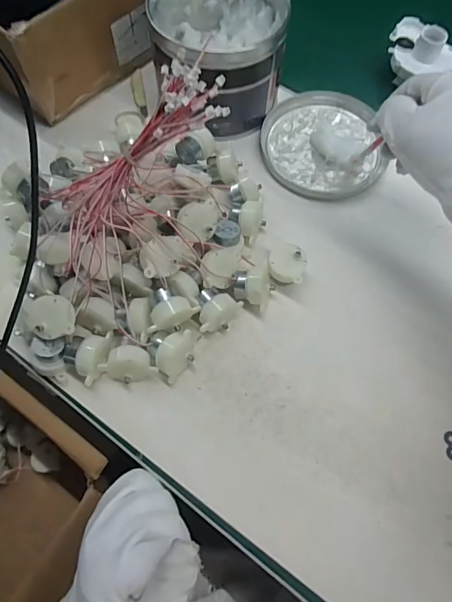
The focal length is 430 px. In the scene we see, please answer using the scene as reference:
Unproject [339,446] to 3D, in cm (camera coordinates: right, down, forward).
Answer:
(8.7, 10.9, 33.2)

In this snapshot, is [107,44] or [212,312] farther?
[107,44]

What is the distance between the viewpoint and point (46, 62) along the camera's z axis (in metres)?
0.391

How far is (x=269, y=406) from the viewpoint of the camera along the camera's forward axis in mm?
341

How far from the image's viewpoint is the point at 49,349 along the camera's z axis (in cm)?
32.8

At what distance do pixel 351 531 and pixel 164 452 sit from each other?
0.143 meters

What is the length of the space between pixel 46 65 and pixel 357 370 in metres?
0.391

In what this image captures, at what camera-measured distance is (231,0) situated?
433 millimetres

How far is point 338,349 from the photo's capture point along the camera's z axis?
364 millimetres

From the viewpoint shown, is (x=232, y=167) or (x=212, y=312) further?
(x=232, y=167)

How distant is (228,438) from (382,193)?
0.270m

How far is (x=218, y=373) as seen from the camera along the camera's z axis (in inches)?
13.81

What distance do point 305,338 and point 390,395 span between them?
80mm

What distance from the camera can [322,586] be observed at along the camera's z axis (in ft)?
0.968

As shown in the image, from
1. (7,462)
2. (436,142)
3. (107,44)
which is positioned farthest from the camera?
(7,462)

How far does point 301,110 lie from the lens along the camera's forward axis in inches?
18.10

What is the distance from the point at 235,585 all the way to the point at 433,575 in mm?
216

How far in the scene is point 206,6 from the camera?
1.429 ft

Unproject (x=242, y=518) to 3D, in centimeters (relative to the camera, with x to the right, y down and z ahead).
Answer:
(1.2, 15.4, 31.3)

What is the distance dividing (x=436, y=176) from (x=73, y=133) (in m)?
0.367

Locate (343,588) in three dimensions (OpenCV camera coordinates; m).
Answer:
(0.078, 0.191, 0.295)

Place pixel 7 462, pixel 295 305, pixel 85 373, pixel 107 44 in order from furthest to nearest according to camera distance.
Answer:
pixel 7 462, pixel 107 44, pixel 295 305, pixel 85 373

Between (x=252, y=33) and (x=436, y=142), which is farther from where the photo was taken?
(x=252, y=33)
